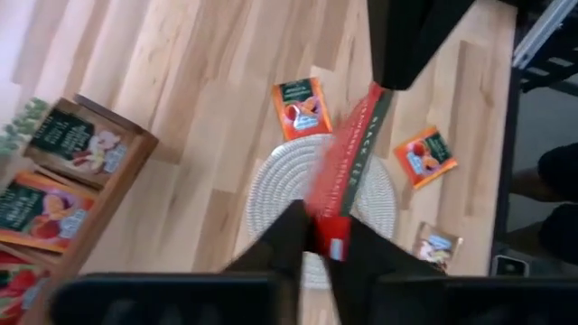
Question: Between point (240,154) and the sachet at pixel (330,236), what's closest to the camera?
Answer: the sachet at pixel (330,236)

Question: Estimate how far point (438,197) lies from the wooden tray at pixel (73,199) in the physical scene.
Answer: approximately 448 millimeters

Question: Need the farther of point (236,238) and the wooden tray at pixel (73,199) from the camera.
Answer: point (236,238)

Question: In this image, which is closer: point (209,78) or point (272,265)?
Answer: point (272,265)

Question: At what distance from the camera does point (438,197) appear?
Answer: approximately 414 millimeters

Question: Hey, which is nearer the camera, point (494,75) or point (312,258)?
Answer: point (312,258)

